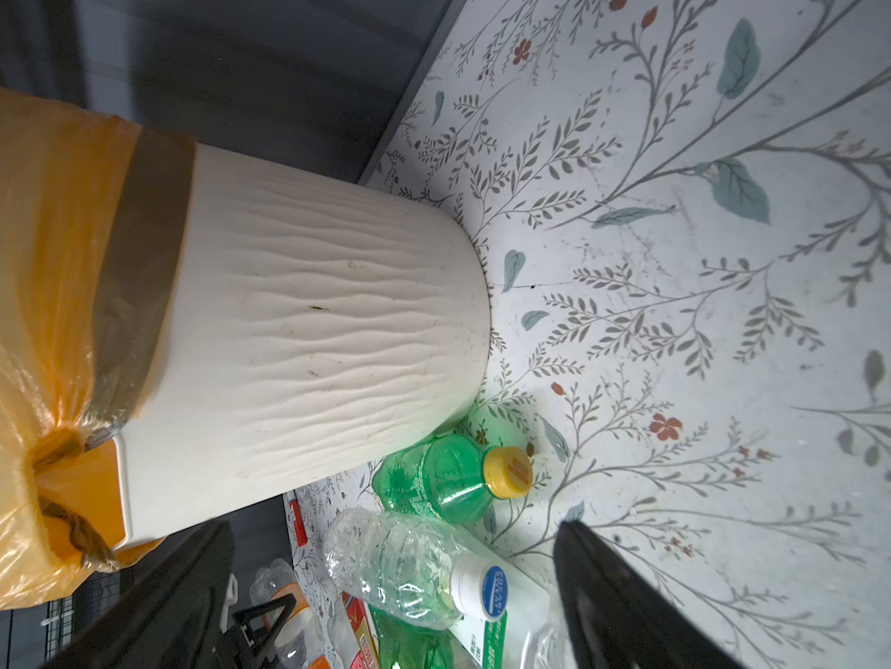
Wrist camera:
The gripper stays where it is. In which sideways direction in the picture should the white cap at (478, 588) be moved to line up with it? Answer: left
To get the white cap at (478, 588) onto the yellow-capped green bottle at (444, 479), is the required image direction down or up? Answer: up
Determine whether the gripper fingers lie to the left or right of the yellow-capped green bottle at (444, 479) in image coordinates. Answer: left
